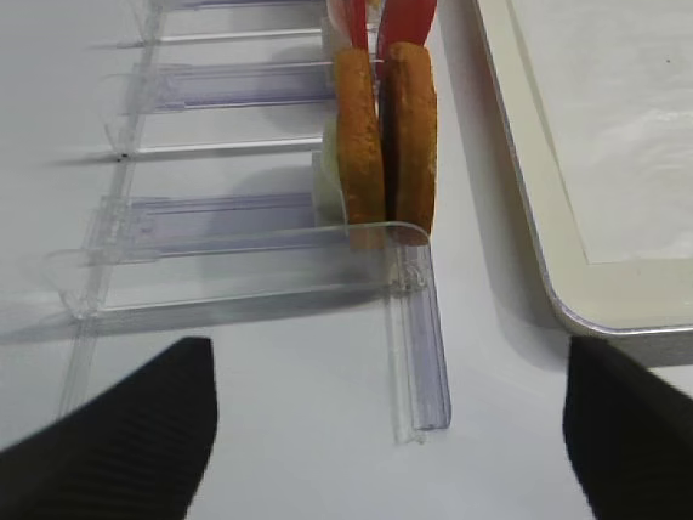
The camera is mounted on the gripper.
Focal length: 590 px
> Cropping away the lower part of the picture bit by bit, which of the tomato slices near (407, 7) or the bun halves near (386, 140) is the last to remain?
The tomato slices
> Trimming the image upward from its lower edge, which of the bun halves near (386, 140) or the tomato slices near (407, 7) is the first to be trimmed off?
The bun halves
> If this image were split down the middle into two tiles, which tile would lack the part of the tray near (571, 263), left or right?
Left
